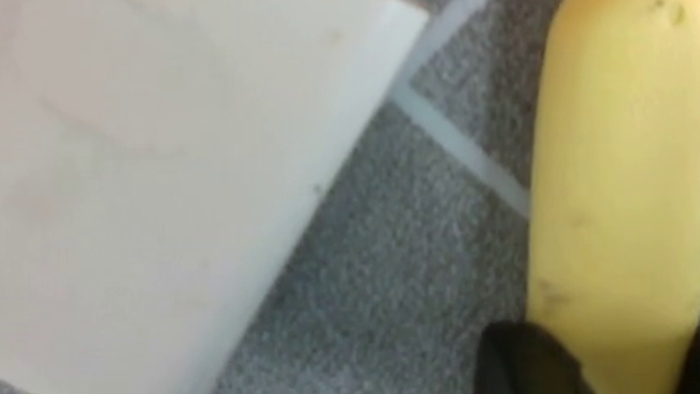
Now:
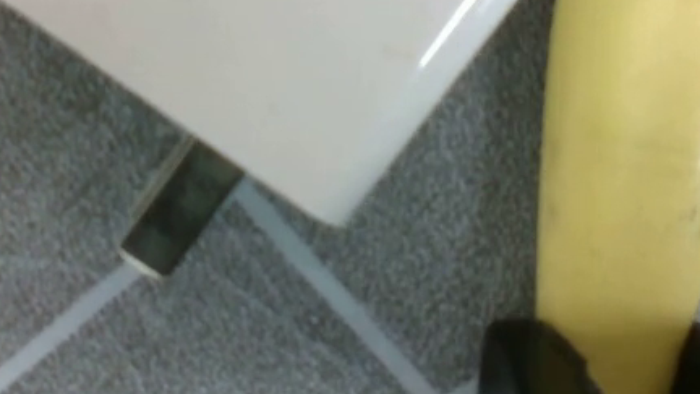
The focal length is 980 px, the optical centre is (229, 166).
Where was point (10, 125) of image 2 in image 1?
out of view
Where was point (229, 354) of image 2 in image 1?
out of view
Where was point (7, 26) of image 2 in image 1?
out of view
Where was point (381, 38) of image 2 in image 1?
[173, 291]
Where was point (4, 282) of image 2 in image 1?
out of view
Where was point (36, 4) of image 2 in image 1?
out of view
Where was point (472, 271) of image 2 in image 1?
out of view
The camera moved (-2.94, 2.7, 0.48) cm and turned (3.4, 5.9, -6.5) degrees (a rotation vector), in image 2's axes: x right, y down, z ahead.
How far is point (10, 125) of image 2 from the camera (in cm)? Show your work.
Match in image 1: out of view, so can't triangulate
Depth ≈ 11.4 cm
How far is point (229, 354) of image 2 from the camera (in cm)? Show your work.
Match in image 1: out of view, so can't triangulate
Depth ≈ 12.0 cm
